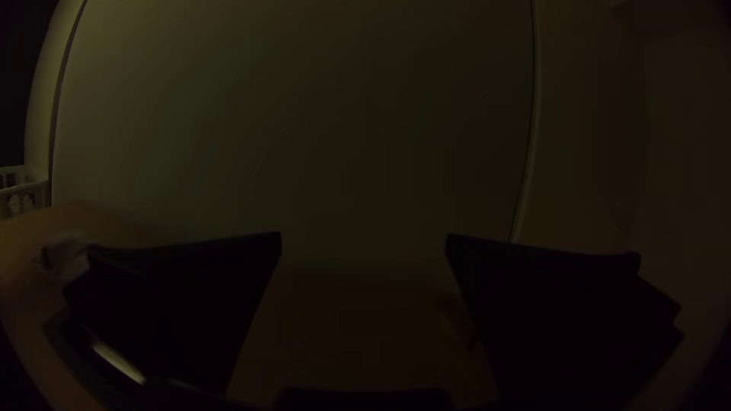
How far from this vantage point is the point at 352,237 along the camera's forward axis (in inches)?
24.28

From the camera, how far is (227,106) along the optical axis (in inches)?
21.95

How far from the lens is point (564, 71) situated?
544mm

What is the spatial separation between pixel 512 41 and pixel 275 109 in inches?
26.35

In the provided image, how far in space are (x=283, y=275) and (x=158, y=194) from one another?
421mm

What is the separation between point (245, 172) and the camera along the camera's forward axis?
578mm

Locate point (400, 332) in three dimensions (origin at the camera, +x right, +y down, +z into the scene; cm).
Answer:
(6.5, 28.6, 40.6)

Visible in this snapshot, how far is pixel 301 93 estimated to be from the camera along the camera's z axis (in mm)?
571

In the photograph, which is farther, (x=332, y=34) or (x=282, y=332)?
(x=332, y=34)

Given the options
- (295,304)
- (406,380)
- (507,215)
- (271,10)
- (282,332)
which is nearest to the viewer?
(406,380)

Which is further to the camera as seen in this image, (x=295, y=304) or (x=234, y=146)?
(x=234, y=146)

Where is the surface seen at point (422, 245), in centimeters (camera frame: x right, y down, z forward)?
(14.8, 18.3, 63.8)

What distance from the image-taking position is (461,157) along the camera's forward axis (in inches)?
24.51

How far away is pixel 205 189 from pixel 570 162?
956mm

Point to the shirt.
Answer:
(68, 253)

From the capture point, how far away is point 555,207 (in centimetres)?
57.4

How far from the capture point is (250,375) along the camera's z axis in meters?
0.238

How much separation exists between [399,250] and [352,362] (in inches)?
13.69
